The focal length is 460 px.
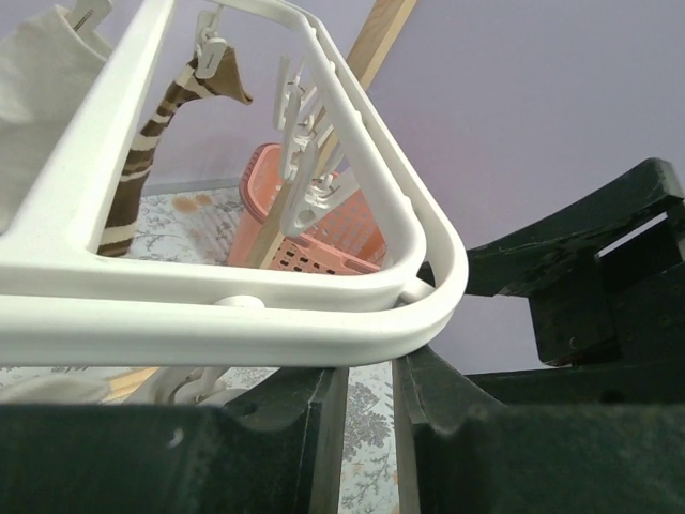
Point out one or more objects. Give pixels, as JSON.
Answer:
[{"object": "white sock", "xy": [14, 96]}]

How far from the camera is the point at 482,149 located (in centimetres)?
75.9

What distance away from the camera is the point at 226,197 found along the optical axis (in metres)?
0.875

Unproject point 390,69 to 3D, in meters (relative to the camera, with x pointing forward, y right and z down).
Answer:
(0.841, 0.088, -0.344)

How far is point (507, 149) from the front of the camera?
28.77 inches

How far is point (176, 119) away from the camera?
744 mm

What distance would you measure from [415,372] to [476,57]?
0.755m

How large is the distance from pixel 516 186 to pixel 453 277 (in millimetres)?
677

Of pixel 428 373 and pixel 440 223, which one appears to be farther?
pixel 440 223

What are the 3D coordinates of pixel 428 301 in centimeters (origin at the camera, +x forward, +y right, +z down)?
(11.0, 2.1, 1.1)

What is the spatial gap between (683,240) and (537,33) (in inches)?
24.04

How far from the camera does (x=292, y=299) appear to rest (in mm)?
97

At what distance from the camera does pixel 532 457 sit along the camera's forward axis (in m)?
0.031

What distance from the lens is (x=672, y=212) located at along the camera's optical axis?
17.6 cm

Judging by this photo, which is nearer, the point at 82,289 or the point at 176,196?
the point at 82,289

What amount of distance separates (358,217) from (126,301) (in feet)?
2.512

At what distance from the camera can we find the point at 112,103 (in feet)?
0.438

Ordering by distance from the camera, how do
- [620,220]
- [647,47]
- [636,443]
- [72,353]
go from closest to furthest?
[636,443]
[72,353]
[620,220]
[647,47]
